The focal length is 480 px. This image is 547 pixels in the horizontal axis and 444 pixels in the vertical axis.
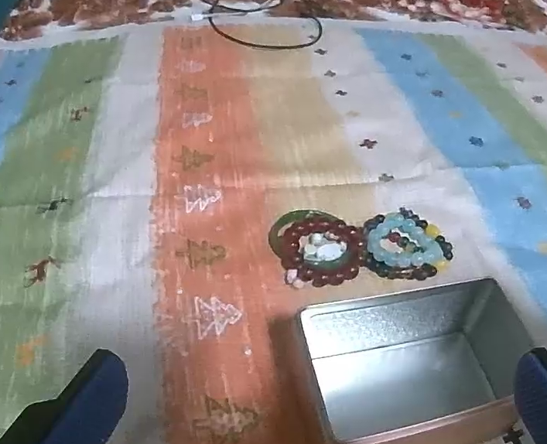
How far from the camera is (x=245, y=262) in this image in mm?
384

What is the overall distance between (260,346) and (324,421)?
0.106 meters

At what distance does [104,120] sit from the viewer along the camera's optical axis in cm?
52.4

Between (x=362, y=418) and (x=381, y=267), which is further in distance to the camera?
(x=381, y=267)

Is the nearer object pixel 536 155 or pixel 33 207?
pixel 33 207

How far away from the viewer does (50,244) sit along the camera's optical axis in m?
0.386

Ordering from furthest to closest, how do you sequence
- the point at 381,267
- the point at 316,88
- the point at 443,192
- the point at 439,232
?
1. the point at 316,88
2. the point at 443,192
3. the point at 439,232
4. the point at 381,267

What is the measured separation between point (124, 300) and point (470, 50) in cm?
71.0

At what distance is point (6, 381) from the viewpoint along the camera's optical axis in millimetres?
288

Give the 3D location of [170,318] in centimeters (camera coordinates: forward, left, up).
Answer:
(33.8, 7.6, -7.0)

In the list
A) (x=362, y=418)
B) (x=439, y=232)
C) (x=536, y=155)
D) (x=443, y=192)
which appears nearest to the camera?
(x=362, y=418)

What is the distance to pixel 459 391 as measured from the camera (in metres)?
0.301

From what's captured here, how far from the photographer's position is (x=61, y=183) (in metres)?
0.443

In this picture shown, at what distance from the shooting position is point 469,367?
1.030ft

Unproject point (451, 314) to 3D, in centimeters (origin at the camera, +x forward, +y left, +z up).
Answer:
(31.4, -12.4, -6.6)

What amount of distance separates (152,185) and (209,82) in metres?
0.208

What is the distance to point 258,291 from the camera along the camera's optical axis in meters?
0.364

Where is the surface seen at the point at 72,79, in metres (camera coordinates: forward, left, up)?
(0.596, 0.281, 0.194)

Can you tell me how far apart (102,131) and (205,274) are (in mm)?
241

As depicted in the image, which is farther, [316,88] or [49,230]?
[316,88]

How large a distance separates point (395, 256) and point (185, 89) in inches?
13.47

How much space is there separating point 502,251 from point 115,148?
0.403m

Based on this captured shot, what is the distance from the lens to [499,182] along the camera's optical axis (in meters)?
0.473
